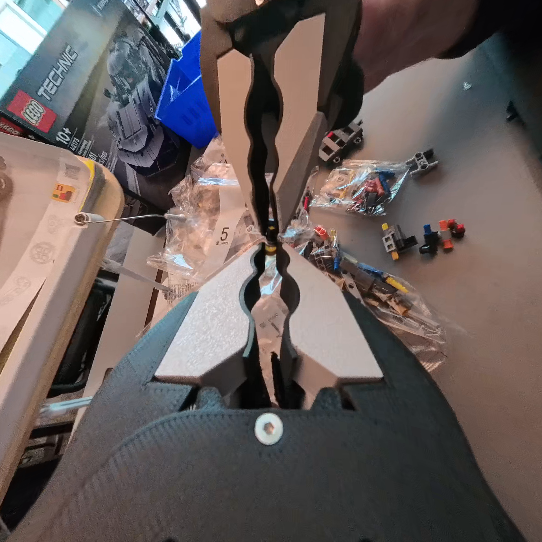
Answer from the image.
Which is at less depth: the spot at pixel (190, 218) or the yellow axle pin near (270, 241)?
The yellow axle pin near (270, 241).
Which is at less depth: the booklet stand near (38, 222) or the blue bin near (187, 108)?
The booklet stand.
Which is at less depth: the grey table near (483, 323) or the spot at pixel (45, 468)?
The grey table near (483, 323).
Which is at less depth: the spot at pixel (75, 206) or the spot at pixel (496, 397)?
The spot at pixel (496, 397).
Which is at less depth: the spot at pixel (21, 58) or the spot at pixel (222, 466)?
The spot at pixel (222, 466).
Estimate the distance from the camera to the spot at pixel (420, 42).
About 16.4 cm.
From the yellow axle pin near (270, 241), how far is the blue bin near (187, 108)?
About 44.7 cm.
